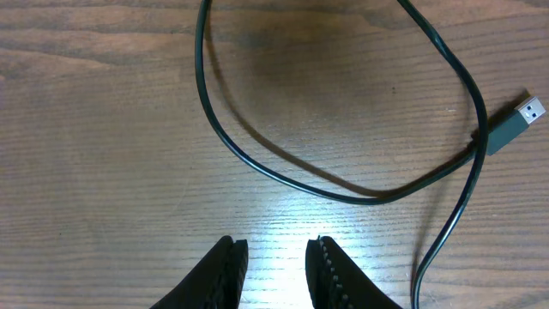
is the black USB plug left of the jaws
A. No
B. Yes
A
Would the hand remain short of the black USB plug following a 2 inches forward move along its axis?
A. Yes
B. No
A
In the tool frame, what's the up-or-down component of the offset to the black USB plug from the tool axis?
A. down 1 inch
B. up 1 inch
B
